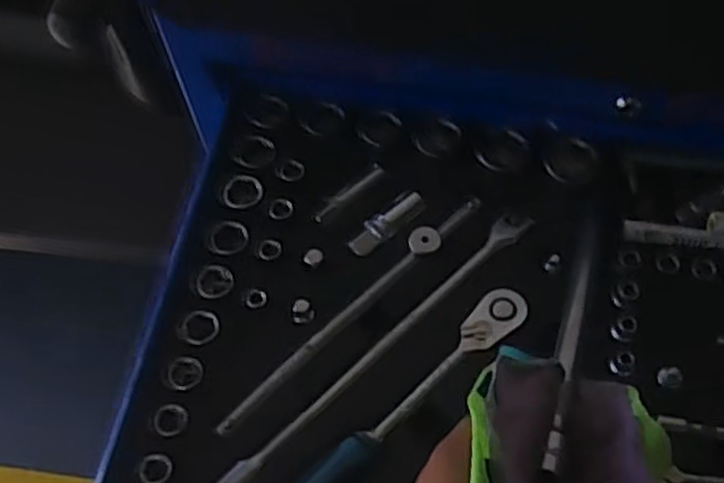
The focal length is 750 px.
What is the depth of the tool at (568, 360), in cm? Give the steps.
Edge pixels: (592, 216), (544, 469)
Actual size across the view ≈ 15.4 cm
Size in pixels = √((592 − 544)² + (469 − 216)²) = 258 px
Depth = focal length × actual size / size in pixels = 750 × 15.4 / 258 = 44.8 cm
